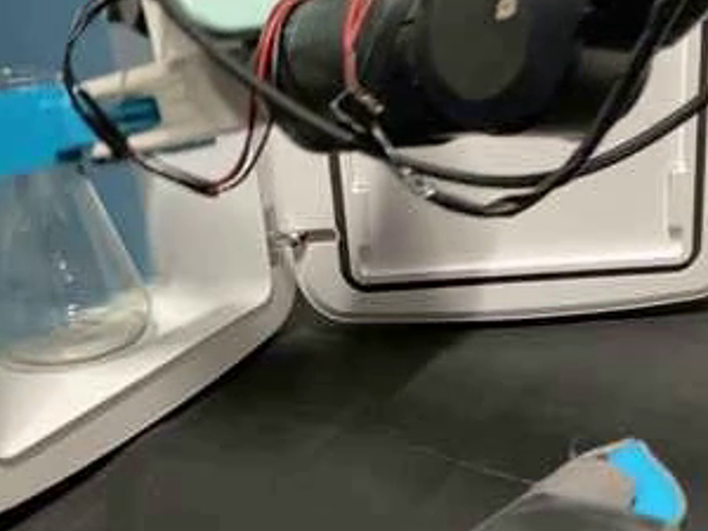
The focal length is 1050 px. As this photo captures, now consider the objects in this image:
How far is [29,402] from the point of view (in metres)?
0.521

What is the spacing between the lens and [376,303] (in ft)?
2.083

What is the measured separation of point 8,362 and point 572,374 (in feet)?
0.962

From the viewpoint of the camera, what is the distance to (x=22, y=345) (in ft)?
1.881

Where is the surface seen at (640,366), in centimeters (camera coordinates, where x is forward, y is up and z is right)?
(55.3, -5.4, 15.4)

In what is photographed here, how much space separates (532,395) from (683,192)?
166mm

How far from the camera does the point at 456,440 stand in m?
0.494

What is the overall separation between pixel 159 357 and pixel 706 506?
28.9cm

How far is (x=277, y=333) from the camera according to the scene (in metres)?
0.648

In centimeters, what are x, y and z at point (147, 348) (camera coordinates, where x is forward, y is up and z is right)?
(57.9, -4.5, -10.9)

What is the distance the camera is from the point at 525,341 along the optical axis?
600 millimetres

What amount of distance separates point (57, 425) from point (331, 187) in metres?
0.219

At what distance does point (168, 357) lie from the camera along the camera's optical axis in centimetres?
55.8

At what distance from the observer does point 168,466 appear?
1.643ft

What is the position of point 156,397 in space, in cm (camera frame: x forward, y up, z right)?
(54.4, -6.7, -9.8)

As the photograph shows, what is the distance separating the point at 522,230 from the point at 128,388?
0.243 metres

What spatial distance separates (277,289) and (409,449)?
185 millimetres

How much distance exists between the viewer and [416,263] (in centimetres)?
63.5
